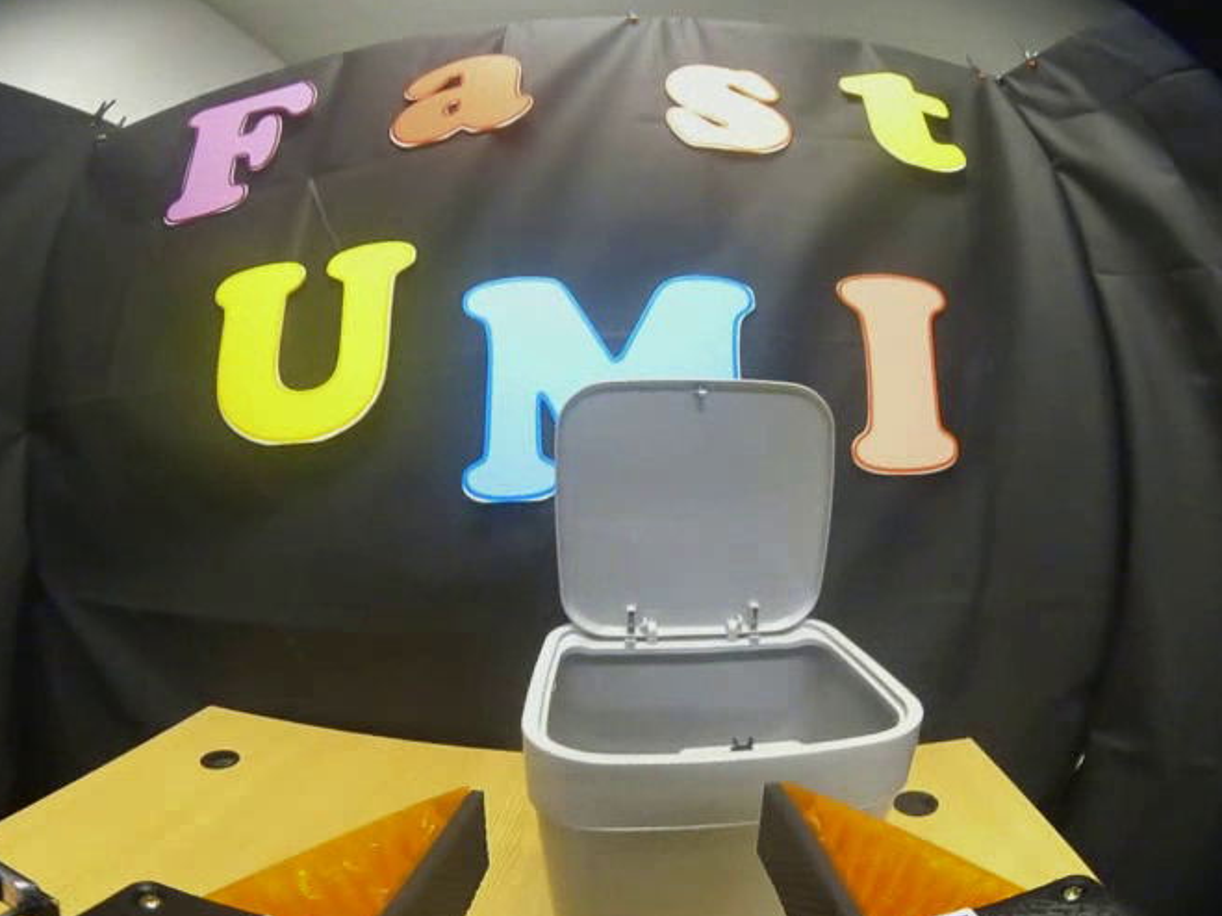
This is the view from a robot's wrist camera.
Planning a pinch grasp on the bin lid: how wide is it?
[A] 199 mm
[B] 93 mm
[A] 199 mm

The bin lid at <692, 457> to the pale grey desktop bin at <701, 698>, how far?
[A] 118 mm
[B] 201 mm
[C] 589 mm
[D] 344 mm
[B] 201 mm

